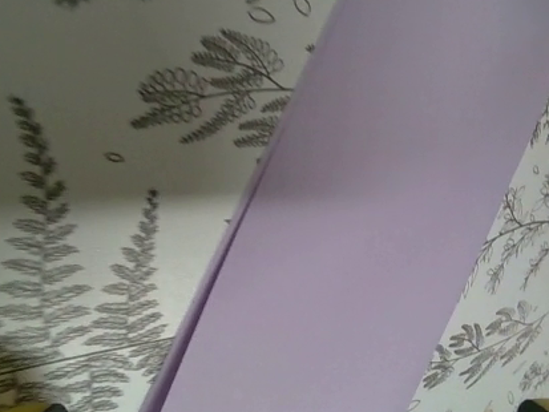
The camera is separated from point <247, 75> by 0.104 m.
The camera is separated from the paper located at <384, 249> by 0.149 m.
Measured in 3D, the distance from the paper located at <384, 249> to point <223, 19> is 0.081 m.
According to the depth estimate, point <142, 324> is 0.106 m from the camera.
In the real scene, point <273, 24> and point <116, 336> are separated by 0.070 m, point to point.
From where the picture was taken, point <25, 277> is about 0.089 m away.
